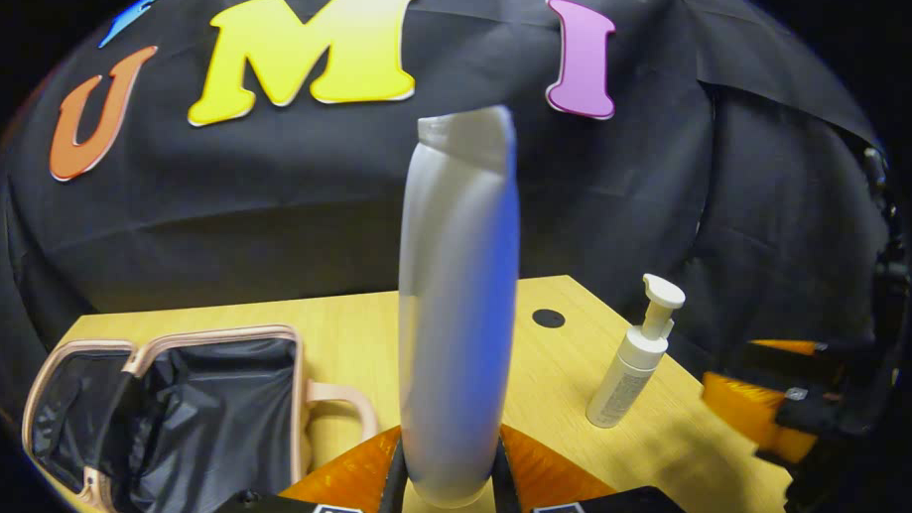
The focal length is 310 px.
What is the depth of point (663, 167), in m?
0.496
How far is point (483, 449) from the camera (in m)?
0.098
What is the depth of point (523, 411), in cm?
31.2
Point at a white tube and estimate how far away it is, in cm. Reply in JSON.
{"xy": [457, 299], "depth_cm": 7.7}
